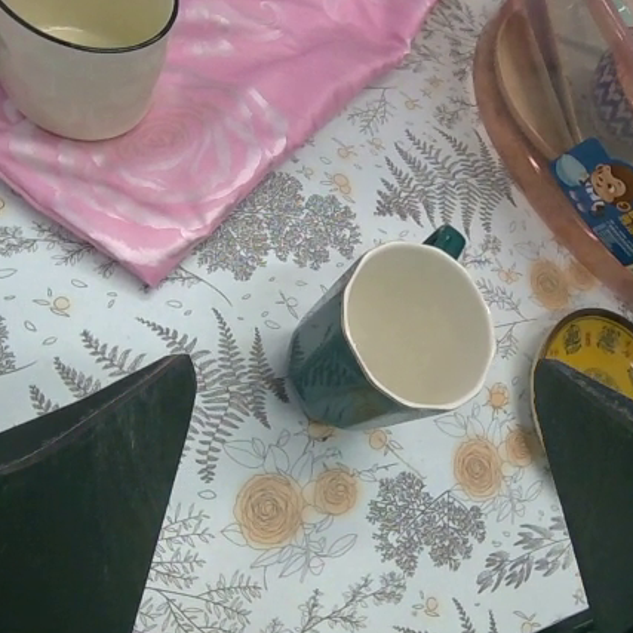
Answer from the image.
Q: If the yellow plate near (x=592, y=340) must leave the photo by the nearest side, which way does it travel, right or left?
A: right
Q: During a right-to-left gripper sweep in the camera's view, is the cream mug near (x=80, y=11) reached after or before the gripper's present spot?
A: after
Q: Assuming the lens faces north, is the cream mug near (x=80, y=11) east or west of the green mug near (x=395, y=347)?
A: west
